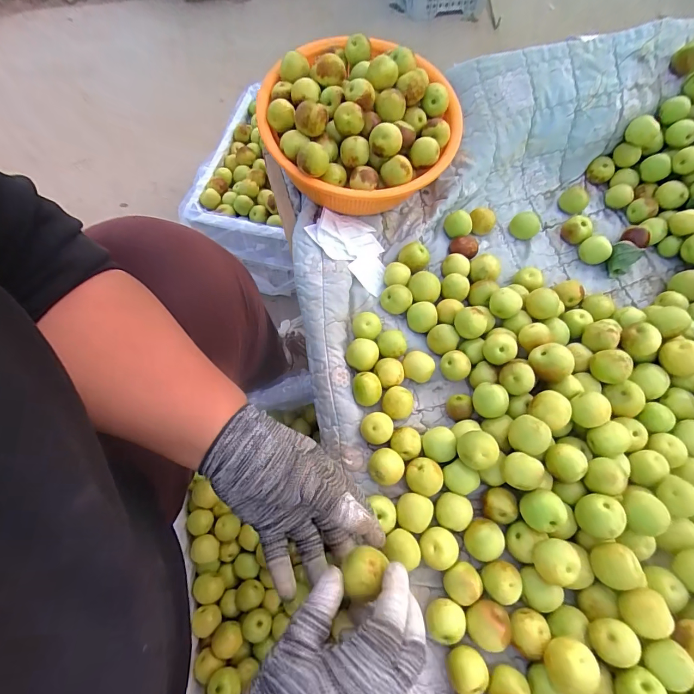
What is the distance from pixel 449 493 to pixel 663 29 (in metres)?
0.72

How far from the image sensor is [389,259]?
21.20 inches

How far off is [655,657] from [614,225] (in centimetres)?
52.7

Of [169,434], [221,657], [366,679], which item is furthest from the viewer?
[221,657]

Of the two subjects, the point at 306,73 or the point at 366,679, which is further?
the point at 306,73

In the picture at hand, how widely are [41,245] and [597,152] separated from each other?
717 millimetres

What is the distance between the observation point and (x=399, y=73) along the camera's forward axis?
1.674 feet

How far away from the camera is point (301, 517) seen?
342 mm

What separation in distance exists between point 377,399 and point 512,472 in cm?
15.0

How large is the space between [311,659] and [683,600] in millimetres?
344

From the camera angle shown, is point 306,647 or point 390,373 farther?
point 390,373

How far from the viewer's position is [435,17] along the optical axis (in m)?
1.50

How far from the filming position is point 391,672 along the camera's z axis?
0.839 feet

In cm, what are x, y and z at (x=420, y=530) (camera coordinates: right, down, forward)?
(7.1, 17.9, 38.9)

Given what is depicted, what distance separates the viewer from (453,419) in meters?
0.45

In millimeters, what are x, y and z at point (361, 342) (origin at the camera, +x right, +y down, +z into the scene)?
(16, -6, 460)

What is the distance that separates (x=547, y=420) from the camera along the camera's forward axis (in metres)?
0.40

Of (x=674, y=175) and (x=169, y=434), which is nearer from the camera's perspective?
(x=169, y=434)

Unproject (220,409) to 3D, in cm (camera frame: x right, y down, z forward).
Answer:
(-9.6, 4.7, 29.9)

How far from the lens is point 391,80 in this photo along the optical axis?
0.51 meters

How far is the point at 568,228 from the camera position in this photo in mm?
559

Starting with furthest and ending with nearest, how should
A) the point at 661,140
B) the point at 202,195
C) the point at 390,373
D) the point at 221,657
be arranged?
the point at 202,195, the point at 661,140, the point at 221,657, the point at 390,373

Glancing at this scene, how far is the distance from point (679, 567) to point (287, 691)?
14.43 inches
